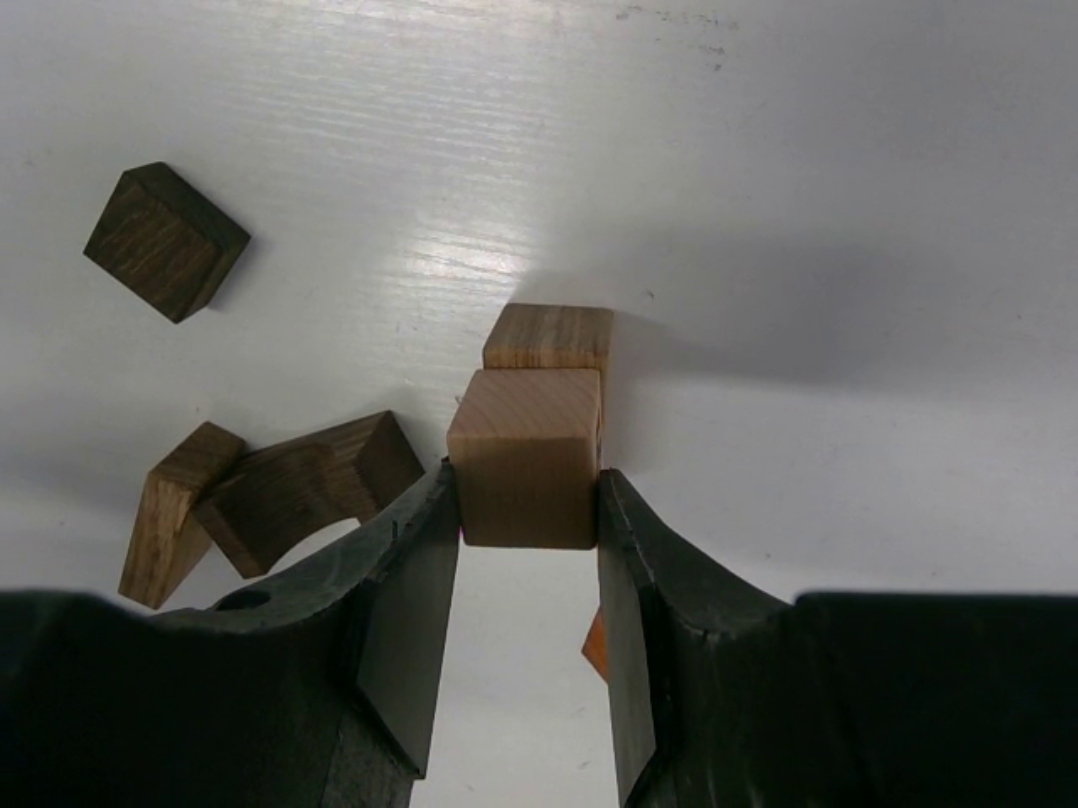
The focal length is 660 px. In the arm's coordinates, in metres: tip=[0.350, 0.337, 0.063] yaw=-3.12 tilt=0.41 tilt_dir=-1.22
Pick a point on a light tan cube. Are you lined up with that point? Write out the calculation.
Light tan cube: pixel (528, 458)
Going straight down, the gripper lands at: (528, 482)
Error right in the image ≈ 0.002 m
Error up in the image ≈ 0.013 m
Image right, in the arm's axes = (cos(yaw), sin(yaw)) = (cos(-3.12), sin(-3.12)) = (-1.000, -0.022)
Image up, in the arm's axes = (-sin(yaw), cos(yaw)) = (0.022, -1.000)
Move = error right × image right + error up × image up = 0.002 × (-1.000, -0.022) + 0.013 × (0.022, -1.000) = (-0.002, -0.013) m
New position = tip + move = (0.350, 0.337) + (-0.002, -0.013) = (0.348, 0.324) m
Length of the move = √((-0.002)² + (-0.013)²) = 0.013 m
Lined up (within 0.02 m)? 0.013 < 0.02, so yes
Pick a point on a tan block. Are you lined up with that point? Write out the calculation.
Tan block: pixel (548, 337)
Going straight down, the gripper lands at: (528, 482)
Error right in the image ≈ 0.001 m
Error up in the image ≈ 0.024 m
Image right, in the arm's axes = (cos(yaw), sin(yaw)) = (cos(-3.12), sin(-3.12)) = (-1.000, -0.022)
Image up, in the arm's axes = (-sin(yaw), cos(yaw)) = (0.022, -1.000)
Move = error right × image right + error up × image up = 0.001 × (-1.000, -0.022) + 0.024 × (0.022, -1.000) = (0.000, -0.024) m
New position = tip + move = (0.350, 0.337) + (0.000, -0.024) = (0.350, 0.313) m
Length of the move = √(0.000² + (-0.024)²) = 0.024 m
Lined up (within 0.02 m)? 0.024 ≥ 0.02, so no
